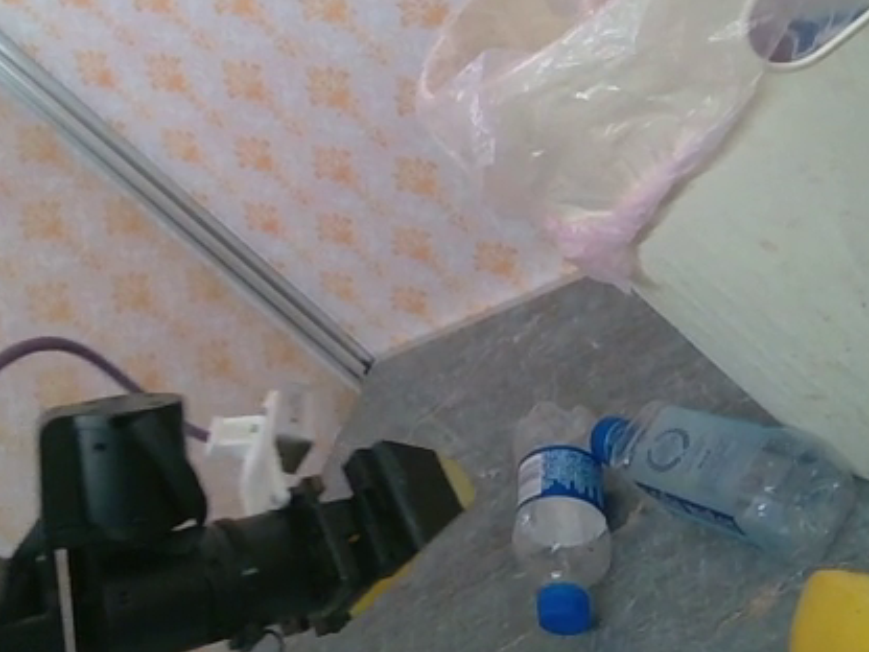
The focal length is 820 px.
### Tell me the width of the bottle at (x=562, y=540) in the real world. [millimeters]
55 mm

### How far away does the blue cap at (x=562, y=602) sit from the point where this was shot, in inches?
18.8 in

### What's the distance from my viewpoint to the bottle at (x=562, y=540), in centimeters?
50.4 cm

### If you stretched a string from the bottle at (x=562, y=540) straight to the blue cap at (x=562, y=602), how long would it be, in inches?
1.6 in

